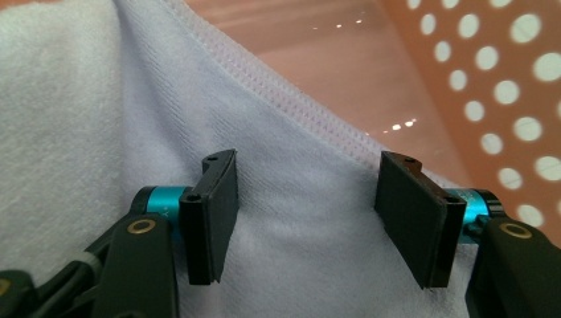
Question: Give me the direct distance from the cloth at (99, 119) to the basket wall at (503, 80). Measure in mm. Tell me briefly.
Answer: Looks like 157 millimetres.

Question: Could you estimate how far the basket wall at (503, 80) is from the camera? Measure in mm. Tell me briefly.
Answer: Approximately 109 millimetres.

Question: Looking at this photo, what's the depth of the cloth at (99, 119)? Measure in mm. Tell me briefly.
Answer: That's 112 millimetres.

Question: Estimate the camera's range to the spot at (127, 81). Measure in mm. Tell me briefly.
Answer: Roughly 124 millimetres from the viewpoint.

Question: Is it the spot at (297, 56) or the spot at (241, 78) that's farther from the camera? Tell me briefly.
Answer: The spot at (297, 56) is the more distant one.

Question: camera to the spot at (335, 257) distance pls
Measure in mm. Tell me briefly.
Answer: About 101 millimetres.

